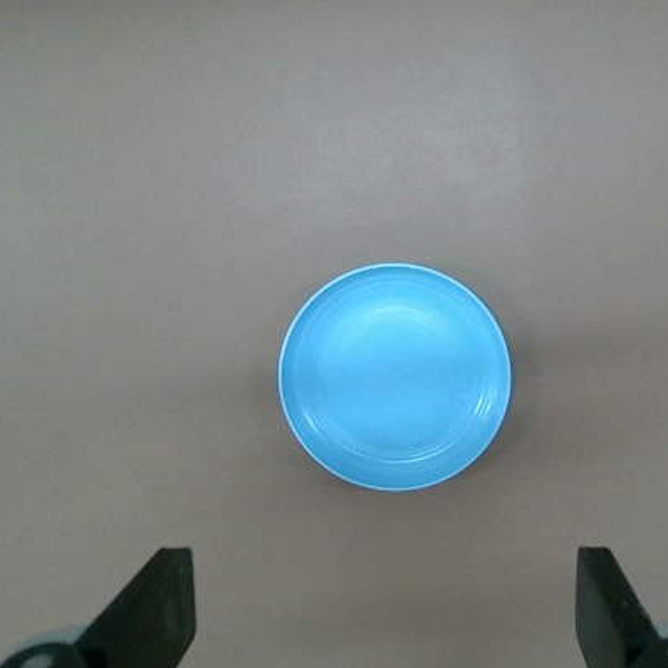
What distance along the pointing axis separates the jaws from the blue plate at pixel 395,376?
40.9 centimeters
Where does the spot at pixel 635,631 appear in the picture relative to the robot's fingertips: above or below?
below
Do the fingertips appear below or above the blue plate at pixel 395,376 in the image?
below
